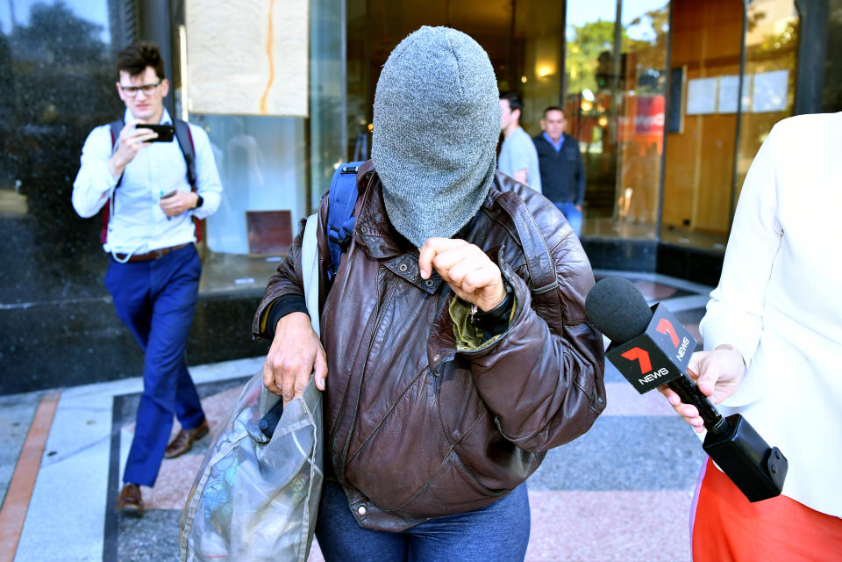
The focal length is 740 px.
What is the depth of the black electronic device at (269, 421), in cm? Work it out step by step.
Endpoints: (281, 398), (263, 435)
True size ≈ 8.7 cm
Size in pixels = √((281 - 263)² + (435 - 398)²) = 41 px
Distance = focal length × true size / size in pixels = 740 × 8.7 / 41 = 157.0 cm
